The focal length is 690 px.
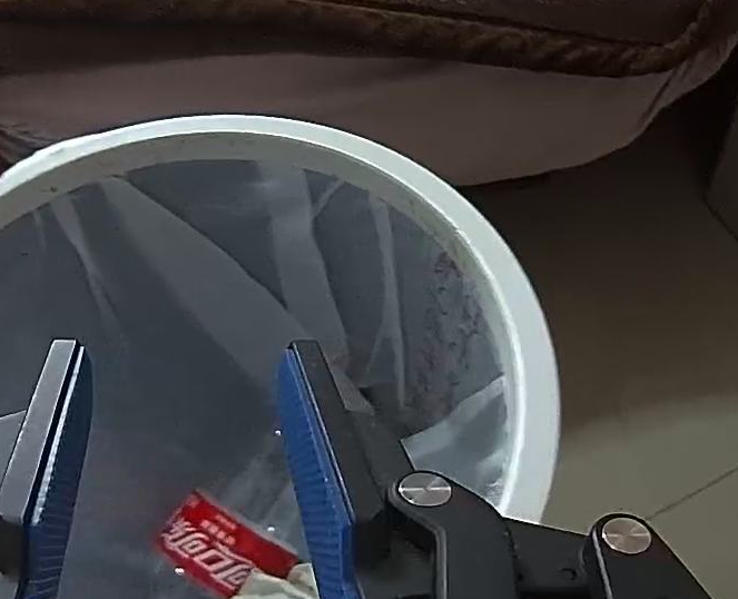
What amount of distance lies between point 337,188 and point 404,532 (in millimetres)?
194

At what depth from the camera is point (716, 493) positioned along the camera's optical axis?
679 millimetres

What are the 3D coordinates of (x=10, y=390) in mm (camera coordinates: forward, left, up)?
(257, 146, -42)

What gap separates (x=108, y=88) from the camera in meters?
0.463

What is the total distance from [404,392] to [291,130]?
128 mm

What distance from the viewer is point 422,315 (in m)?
0.268

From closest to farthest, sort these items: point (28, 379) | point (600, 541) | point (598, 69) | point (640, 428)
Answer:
point (600, 541)
point (28, 379)
point (598, 69)
point (640, 428)

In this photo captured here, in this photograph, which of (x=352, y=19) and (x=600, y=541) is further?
(x=352, y=19)

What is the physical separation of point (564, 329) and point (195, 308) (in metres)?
0.593

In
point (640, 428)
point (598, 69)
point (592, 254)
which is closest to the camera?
point (598, 69)

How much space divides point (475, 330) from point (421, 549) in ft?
0.493

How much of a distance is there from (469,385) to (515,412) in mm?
54

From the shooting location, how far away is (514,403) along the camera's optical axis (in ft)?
0.618

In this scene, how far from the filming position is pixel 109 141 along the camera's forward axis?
259 mm

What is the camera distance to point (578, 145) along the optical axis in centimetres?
64.2

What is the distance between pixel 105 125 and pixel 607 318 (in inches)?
24.59

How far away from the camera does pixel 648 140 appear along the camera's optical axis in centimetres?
101.2

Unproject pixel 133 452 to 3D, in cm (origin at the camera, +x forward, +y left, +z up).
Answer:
(29.8, 10.5, -7.3)

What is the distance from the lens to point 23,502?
0.074 meters

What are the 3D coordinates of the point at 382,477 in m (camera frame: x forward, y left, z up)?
(0.089, -0.003, -0.023)

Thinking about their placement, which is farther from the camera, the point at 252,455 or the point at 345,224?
the point at 252,455

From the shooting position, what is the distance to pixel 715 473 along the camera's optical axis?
2.270 ft
